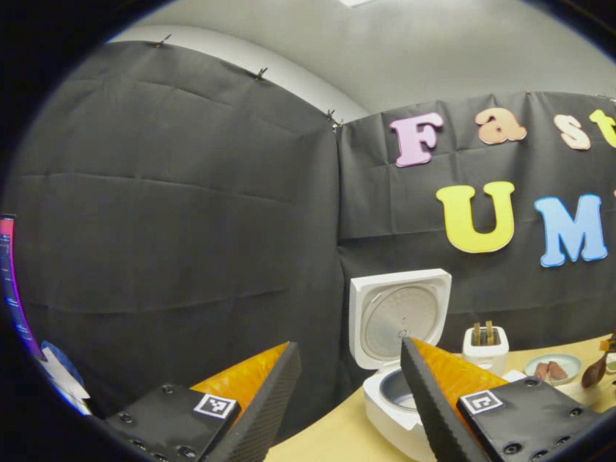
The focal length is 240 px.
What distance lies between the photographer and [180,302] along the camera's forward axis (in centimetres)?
60.9

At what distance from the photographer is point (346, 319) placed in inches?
43.31

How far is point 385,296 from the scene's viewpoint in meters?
0.441

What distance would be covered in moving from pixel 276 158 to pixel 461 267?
94.9 centimetres

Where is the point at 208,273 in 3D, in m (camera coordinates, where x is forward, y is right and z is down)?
(0.701, -0.326, 0.149)

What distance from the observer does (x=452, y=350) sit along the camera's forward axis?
2.400ft

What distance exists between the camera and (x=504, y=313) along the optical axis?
2.037ft

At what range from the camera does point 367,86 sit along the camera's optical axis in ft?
7.552

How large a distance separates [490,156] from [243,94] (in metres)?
1.150

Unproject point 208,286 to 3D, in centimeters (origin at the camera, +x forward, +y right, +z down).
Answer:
(69.1, -32.6, 19.6)

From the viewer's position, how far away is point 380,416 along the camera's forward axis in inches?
11.92

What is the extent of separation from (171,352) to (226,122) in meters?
0.928

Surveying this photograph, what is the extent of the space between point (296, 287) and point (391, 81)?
2.739 meters

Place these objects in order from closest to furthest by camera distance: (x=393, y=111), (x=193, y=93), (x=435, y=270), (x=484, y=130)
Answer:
(x=435, y=270) → (x=193, y=93) → (x=484, y=130) → (x=393, y=111)

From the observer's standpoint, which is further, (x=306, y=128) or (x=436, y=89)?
(x=436, y=89)

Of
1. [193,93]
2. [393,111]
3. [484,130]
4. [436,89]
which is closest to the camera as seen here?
[193,93]

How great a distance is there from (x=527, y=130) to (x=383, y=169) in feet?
2.632

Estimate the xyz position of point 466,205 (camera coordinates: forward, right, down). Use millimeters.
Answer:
(803, 649, -128)

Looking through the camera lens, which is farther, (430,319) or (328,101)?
(328,101)

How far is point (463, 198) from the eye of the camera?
81.7 cm

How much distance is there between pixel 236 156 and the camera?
834 millimetres

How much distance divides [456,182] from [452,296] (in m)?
0.562

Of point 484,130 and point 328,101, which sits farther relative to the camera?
point 328,101
